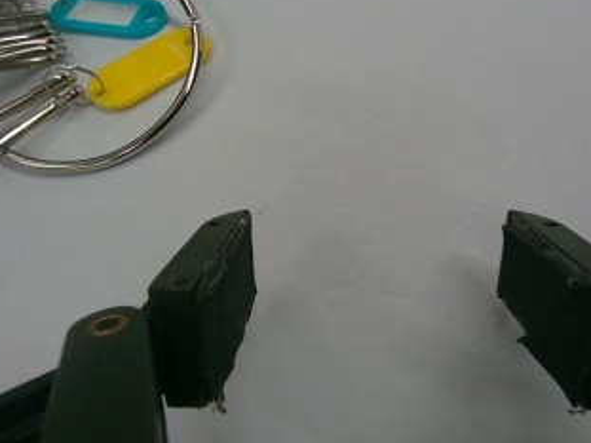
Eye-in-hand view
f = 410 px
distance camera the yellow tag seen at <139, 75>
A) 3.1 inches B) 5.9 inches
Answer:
B
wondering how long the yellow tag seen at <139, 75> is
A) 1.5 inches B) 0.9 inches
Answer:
A
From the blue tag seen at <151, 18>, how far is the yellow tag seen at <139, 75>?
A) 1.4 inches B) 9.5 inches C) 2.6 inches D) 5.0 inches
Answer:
A
